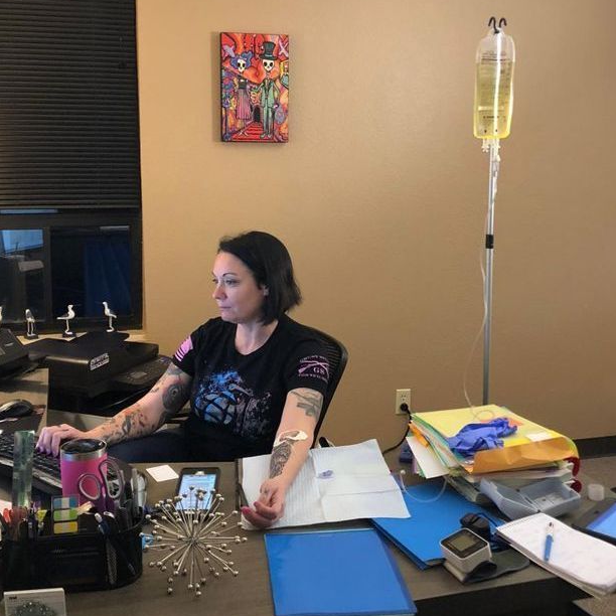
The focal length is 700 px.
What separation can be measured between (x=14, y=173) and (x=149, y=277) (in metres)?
0.70

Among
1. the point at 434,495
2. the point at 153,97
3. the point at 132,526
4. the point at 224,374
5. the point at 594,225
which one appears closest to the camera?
the point at 132,526

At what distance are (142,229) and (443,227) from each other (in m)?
1.39

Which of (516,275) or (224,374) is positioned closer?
(224,374)

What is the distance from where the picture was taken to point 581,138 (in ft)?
11.2

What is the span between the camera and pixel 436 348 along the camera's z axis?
3.38 m

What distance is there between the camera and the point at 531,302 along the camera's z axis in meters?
3.46

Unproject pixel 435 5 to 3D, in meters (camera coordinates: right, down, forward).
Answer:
(0.57, -1.36, 3.19)

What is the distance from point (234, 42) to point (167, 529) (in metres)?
2.30

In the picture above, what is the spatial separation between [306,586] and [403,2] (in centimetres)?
277

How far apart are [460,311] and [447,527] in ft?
7.16

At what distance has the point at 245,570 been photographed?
1.15 metres

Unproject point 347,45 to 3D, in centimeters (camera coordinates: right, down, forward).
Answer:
(18, -116, 312)

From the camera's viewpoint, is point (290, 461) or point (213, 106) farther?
point (213, 106)

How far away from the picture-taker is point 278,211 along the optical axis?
10.3ft

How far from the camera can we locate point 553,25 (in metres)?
3.32

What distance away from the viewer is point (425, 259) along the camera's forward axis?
332cm

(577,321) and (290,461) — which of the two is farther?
(577,321)

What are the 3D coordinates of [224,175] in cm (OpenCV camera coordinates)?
(-36, -58, 306)

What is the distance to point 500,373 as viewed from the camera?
3467 millimetres

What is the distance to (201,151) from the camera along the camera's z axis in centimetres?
303

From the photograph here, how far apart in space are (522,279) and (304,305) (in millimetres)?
1091

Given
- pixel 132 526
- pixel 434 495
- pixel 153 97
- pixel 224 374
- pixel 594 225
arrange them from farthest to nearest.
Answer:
pixel 594 225 > pixel 153 97 > pixel 224 374 > pixel 434 495 > pixel 132 526
